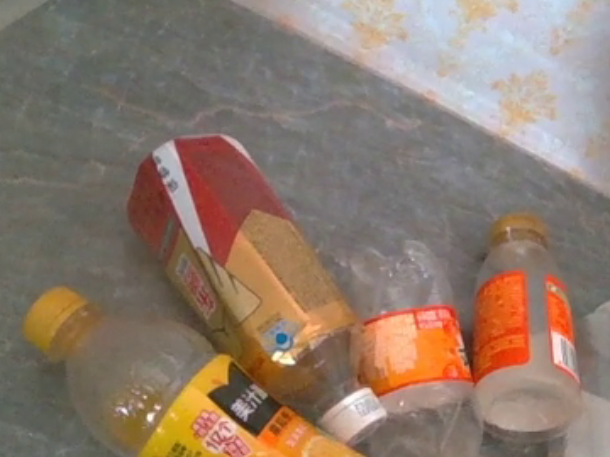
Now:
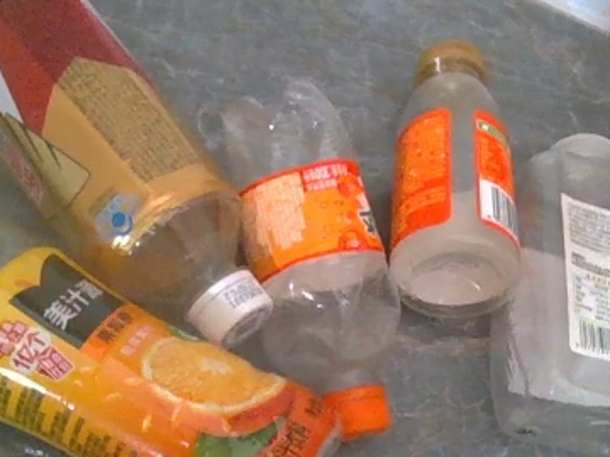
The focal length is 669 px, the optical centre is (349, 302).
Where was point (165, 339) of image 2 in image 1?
[316, 437]
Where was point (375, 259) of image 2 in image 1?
[467, 388]
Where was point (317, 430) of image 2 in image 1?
out of view
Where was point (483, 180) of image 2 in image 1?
[554, 332]
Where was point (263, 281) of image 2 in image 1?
[379, 397]
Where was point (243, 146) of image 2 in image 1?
[365, 287]
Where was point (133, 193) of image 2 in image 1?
[294, 319]
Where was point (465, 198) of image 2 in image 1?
[540, 346]
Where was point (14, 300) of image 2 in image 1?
[211, 394]
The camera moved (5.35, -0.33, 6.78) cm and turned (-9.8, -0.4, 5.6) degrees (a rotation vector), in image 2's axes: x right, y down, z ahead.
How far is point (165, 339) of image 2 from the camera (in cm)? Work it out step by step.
In image 1: (316, 437)
Lens distortion: small
Without the rotation = (316, 437) rotated by (9.8, 0.4, -5.6) degrees = (329, 323)
Disparity in x = 329 − 165 = 164 px
Pixels from centre = 329 − 349 = -20 px
Depth = (focal length × move right − pixels from centre × move ahead) ÷ disparity = (669 × 5.35 − (-20) × 6.78) ÷ 164 = (3579.15 − (-135.6)) ÷ 164 = 3714.75 ÷ 164 = 22.7 cm
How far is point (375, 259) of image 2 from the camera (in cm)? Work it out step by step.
In image 1: (467, 388)
Lens distortion: small
Without the rotation = (467, 388) rotated by (9.8, 0.4, -5.6) degrees = (473, 261)
Disparity in x = 473 − 375 = 98 px
Pixels from centre = 473 − 349 = 124 px
Depth = (focal length × move right − pixels from centre × move ahead) ÷ disparity = (669 × 5.35 − 124 × 6.78) ÷ 98 = (3579.15 − 840.72) ÷ 98 = 2738.43 ÷ 98 = 27.9 cm
